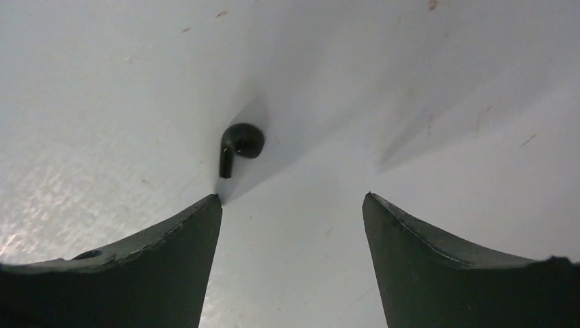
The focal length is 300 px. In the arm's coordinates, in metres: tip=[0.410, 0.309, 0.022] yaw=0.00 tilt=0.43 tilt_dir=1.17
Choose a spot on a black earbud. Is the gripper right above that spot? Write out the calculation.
Black earbud: pixel (242, 138)
Where the gripper would land: (289, 191)
Gap right in the picture ≈ -0.022 m
Gap up in the picture ≈ 0.034 m
Picture right, in the arm's axes = (cos(yaw), sin(yaw)) = (cos(0.00), sin(0.00)) = (1.000, 0.000)
Picture up, in the arm's axes = (-sin(yaw), cos(yaw)) = (0.000, 1.000)
Move = gap right × picture right + gap up × picture up = -0.022 × (1.000, 0.000) + 0.034 × (0.000, 1.000) = (-0.022, 0.034) m
Goal = tip + move = (0.410, 0.309) + (-0.022, 0.034) = (0.388, 0.343) m
Distance to move = √((-0.022)² + 0.034²) = 0.040 m
Lined up (within 0.02 m)? 0.040 ≥ 0.02, so no
